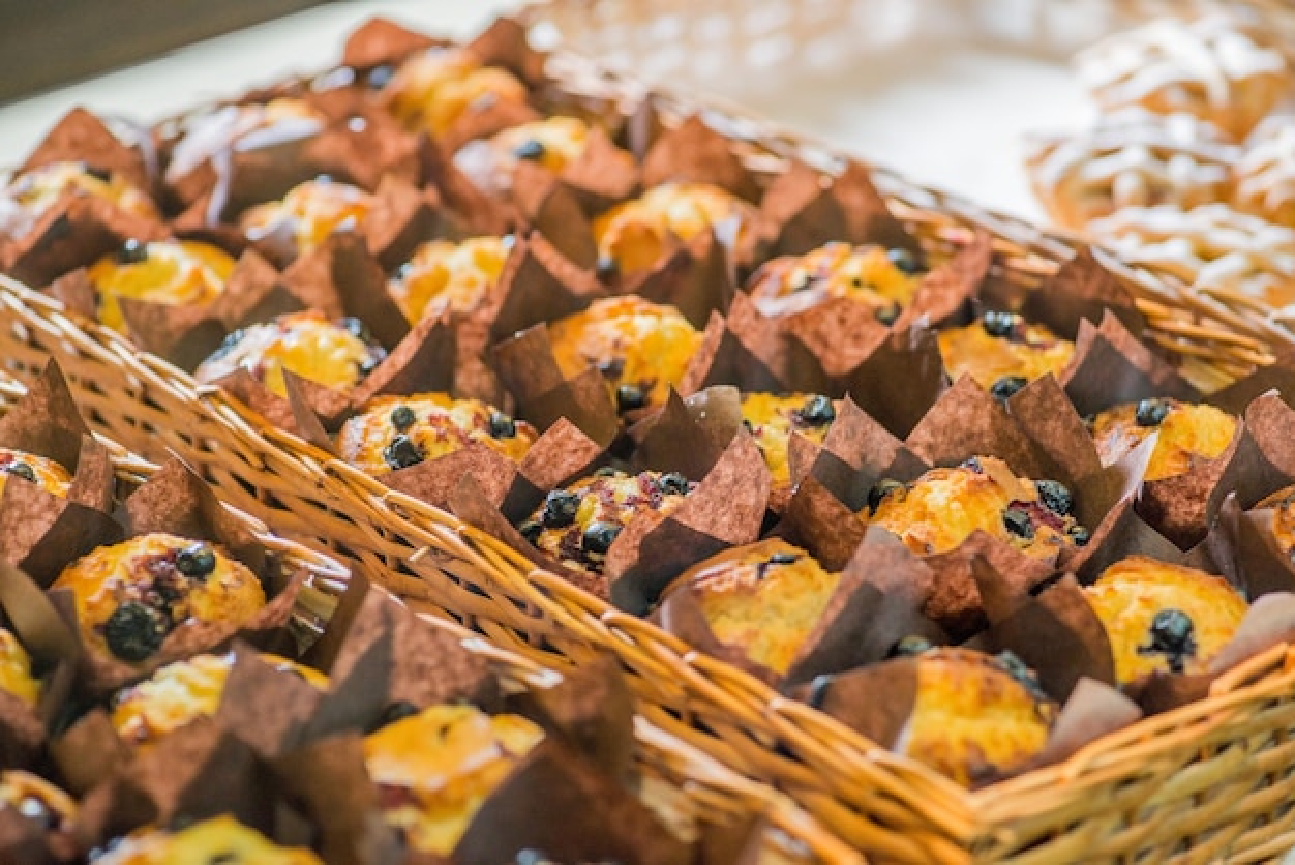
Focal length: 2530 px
Depth estimate for the baked pastry at x=977, y=510, please. Report lengths in cm. Use a full sentence. The baked pastry at x=977, y=510 appears at a camera distance of 74.8 cm.
I need to know: is pixel x=85, y=561 nearer the camera than pixel x=965, y=348 is? Yes.
Tell me the depth offset from pixel x=311, y=632 to pixel x=1265, y=363. Report lengths in cm. Use a full sentence. The range offset of pixel x=1265, y=363 beyond pixel x=311, y=632 is 13.2 cm.
I'd like to know the distance between pixel x=965, y=348 and the baked pastry at x=977, y=510. Report lengths in cm. Use a full sentence. The actual distance between pixel x=965, y=348 and the baked pastry at x=977, y=510 is close to 13.1 cm.
